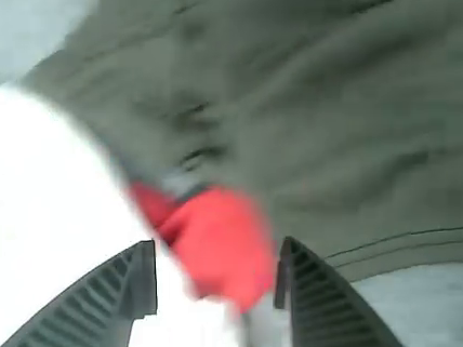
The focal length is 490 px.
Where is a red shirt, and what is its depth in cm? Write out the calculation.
Pixel: (214, 236)
Edges: (175, 257), (253, 204)
Span in the image = √((253 − 175)² + (257 − 204)²) = 94 px
Real span ≈ 5.0 cm
Distance = focal length × real span ÷ span in the image = 490 × 5.0 ÷ 94 = 26.1 cm
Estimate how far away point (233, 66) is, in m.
0.281
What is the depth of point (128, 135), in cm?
29.6
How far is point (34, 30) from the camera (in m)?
0.311
